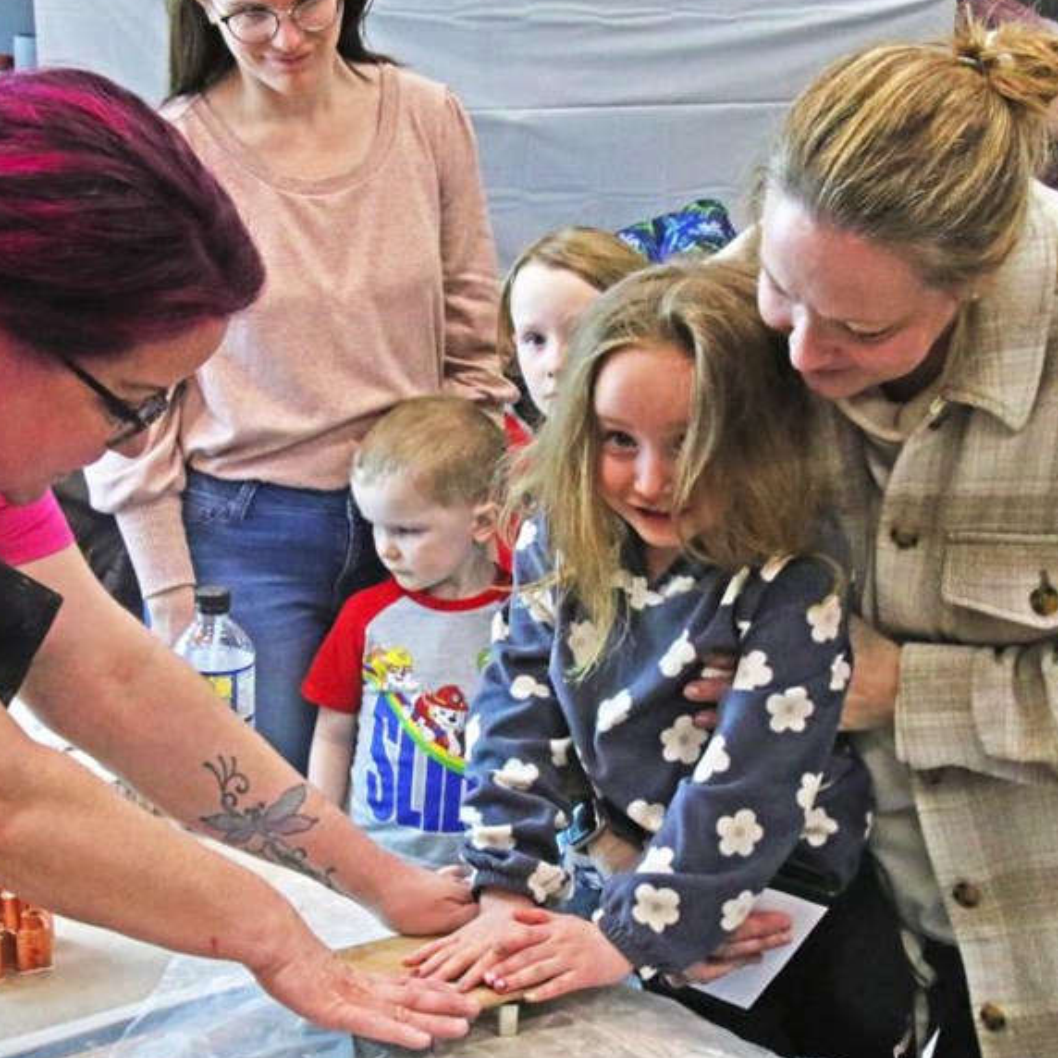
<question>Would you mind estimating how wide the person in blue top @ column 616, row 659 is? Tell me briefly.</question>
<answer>Maybe 0.29 m.</answer>
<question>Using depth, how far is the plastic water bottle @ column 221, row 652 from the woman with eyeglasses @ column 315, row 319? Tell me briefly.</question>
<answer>Roughly 0.36 m.</answer>
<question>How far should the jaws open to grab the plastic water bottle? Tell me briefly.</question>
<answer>I'd estimate 0.07 m.</answer>
